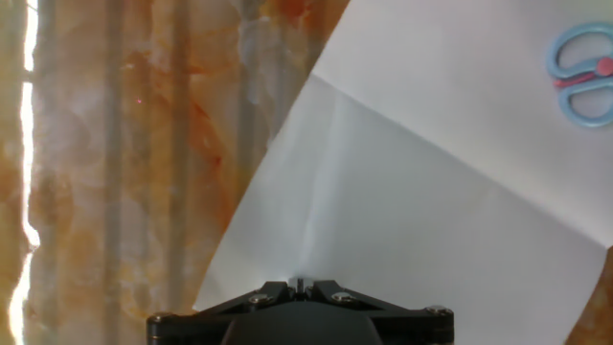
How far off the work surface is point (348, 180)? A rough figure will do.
Roughly 0cm.

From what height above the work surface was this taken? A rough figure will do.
Roughly 26cm.

